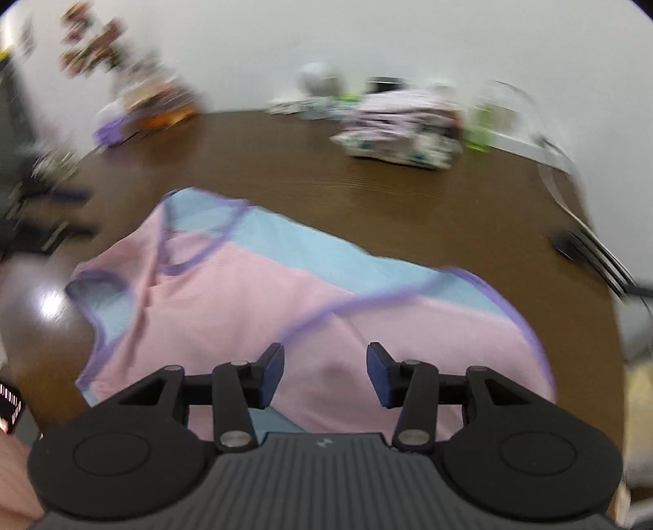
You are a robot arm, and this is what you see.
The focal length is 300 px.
If you measured straight from pixel <357, 356> to pixel <82, 216> with a ruler, what would you get? Tell me briefly.
The distance of pixel <357, 356> from pixel <82, 216> is about 55.7 cm.

I'm trying to figure out if pixel <404, 29> or pixel <396, 275> is closer to the camera. Which? Tell me briefly.
Depth-wise, of pixel <404, 29> and pixel <396, 275>, the nearer is pixel <396, 275>.

Out of pixel <295, 386> and pixel <82, 216>, which is closer in? Tell me briefly.
Weighing pixel <295, 386> against pixel <82, 216> for camera distance, the nearer is pixel <295, 386>.

In this picture, how far from the camera is pixel <357, 356>? Tell me briefly.
Pixel <357, 356> appears at a camera distance of 22.3 cm.

Please compute the straight-line distance between pixel <443, 294> and pixel <237, 34>. Tell me briefly.
Going straight from pixel <443, 294> to pixel <237, 34> covers 77.7 cm.

Which one is closer up, pixel <237, 34> or pixel <443, 294>? Tell me briefly.
In the depth comparison of pixel <237, 34> and pixel <443, 294>, the closer one is pixel <443, 294>.

Q: distance between pixel <396, 275> and pixel <295, 386>? Tell me briefly.
In the real scene, pixel <396, 275> and pixel <295, 386> are separated by 13.5 cm, point to point.

